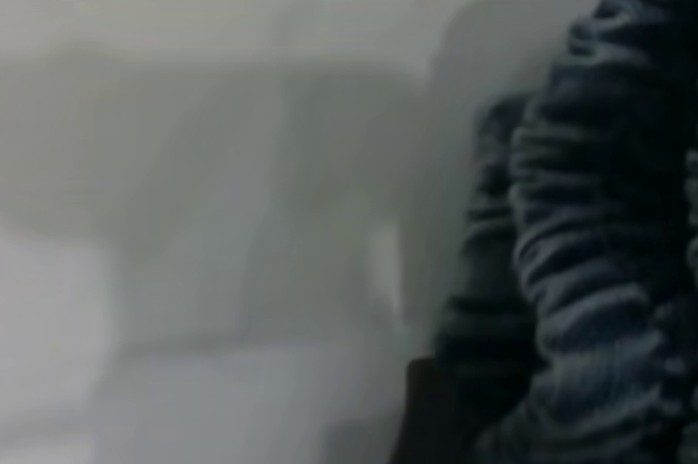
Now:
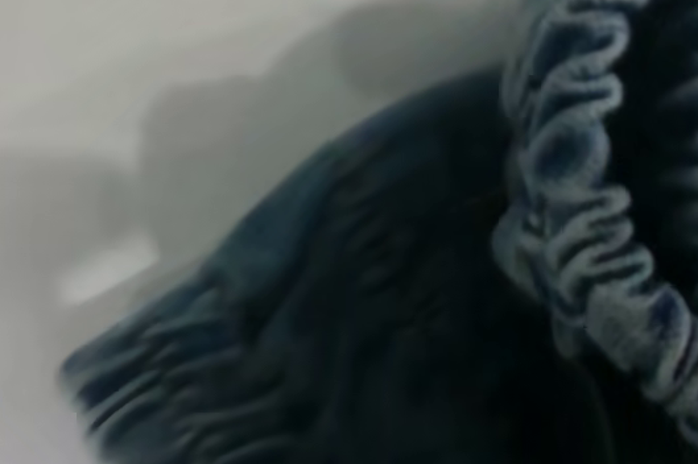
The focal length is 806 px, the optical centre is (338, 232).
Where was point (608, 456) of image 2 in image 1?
on the gripper
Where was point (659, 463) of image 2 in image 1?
on the gripper
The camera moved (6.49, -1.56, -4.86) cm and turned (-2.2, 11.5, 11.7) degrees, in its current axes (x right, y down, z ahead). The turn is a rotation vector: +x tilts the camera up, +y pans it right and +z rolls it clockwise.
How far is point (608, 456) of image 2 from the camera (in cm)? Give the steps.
Same point in image 1: it moves with the camera, so can't triangulate
Depth by eye ≈ 9.9 cm
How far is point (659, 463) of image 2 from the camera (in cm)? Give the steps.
Same point in image 1: it moves with the camera, so can't triangulate
Depth by eye ≈ 9.6 cm
